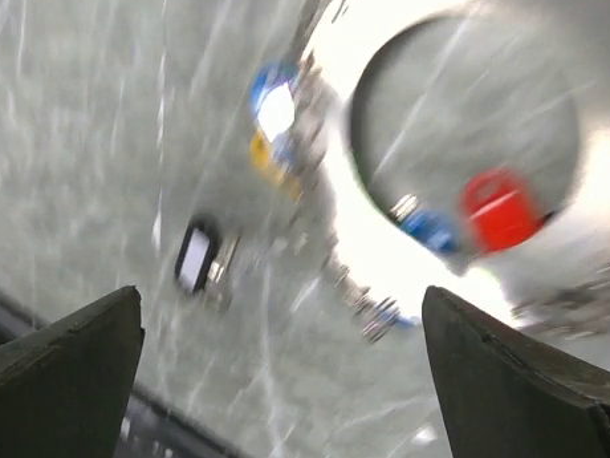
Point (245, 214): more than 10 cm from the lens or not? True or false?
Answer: true
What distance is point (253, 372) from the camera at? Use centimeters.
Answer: 28.0 cm from the camera.
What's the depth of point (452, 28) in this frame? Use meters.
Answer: Roughly 0.185 m from the viewpoint.
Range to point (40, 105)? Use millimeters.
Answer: The depth is 339 mm.
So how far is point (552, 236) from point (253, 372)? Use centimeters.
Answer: Just about 16.8 cm.
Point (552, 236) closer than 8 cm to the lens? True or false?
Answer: false
